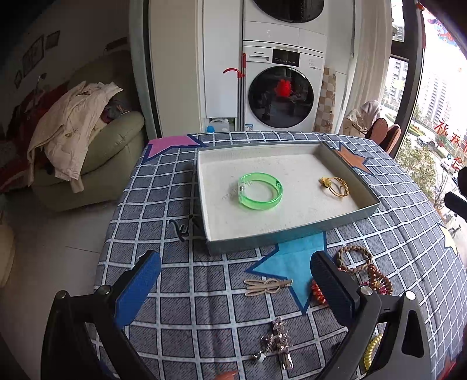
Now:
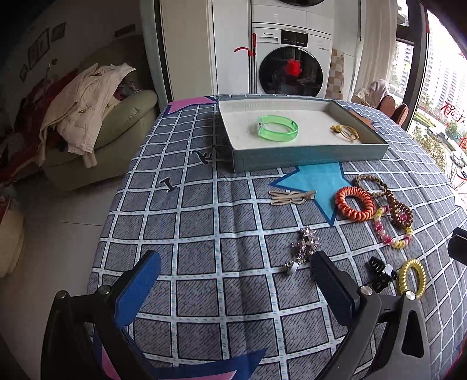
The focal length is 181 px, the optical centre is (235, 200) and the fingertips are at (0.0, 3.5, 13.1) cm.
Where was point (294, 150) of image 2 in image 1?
[272, 235]
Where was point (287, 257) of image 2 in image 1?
[256, 347]
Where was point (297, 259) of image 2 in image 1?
[265, 350]
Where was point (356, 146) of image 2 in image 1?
[343, 216]
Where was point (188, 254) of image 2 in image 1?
[170, 340]
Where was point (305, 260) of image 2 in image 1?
[272, 350]
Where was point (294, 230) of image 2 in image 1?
[266, 321]
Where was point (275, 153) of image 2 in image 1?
[252, 239]
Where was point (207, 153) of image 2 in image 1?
[183, 226]
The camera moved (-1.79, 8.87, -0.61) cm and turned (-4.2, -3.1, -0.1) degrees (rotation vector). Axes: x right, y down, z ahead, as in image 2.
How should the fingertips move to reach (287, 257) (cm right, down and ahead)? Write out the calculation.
Match in image 1: (256, 347)
Lens distortion: too large to triangulate
Depth by eye ≈ 15.4 cm
Right of the camera ≈ 4.7 cm
Down from the camera ≈ 5.2 cm
Offset = (right, down, depth) - fingertips = (4.7, 5.2, 15.4) - (0.0, 3.5, 13.1) = (4.7, 1.7, 2.3) cm
Between the fingers? no
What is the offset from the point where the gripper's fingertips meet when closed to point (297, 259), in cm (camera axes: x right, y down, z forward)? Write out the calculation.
Match in image 1: (265, 350)
Lens distortion: too large to triangulate
Depth by eye ≈ 15.1 cm
Right of the camera ≈ 5.6 cm
Down from the camera ≈ 5.4 cm
Offset = (right, down, depth) - fingertips = (5.6, 5.4, 15.1) - (0.0, 3.5, 13.1) = (5.6, 1.9, 2.0) cm
Between the fingers? no
